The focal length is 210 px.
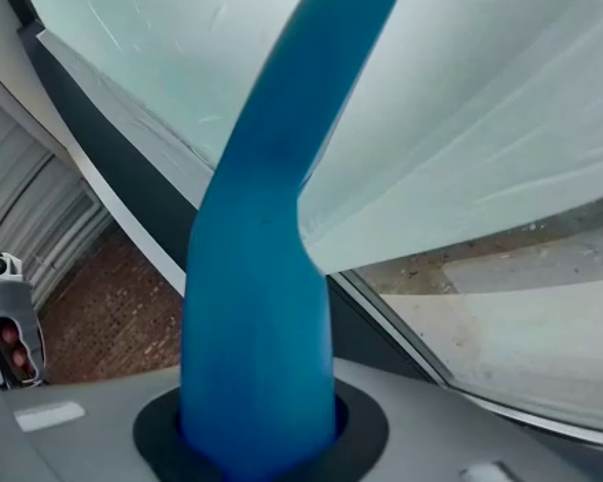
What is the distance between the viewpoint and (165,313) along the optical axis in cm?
181.6

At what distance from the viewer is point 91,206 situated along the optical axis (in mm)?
1426

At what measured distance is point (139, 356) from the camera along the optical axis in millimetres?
1617

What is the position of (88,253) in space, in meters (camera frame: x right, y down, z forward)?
(-2.456, 0.134, 1.655)

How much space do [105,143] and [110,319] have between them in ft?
8.070

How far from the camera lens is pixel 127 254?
5.946 feet

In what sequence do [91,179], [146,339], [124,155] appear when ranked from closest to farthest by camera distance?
[124,155], [91,179], [146,339]

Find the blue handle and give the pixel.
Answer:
(261, 243)

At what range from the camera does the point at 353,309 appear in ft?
0.876

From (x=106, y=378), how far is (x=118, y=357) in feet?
1.111

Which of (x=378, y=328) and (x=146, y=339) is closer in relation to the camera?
(x=378, y=328)

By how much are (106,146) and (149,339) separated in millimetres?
2310

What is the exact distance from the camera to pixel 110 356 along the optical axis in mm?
1501

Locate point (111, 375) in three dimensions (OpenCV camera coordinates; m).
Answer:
(-2.044, 1.514, 1.448)

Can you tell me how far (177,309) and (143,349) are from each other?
0.611m

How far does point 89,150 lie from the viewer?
22.3cm

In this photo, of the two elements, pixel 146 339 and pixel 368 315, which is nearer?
pixel 368 315

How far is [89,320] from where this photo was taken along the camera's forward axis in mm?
1505
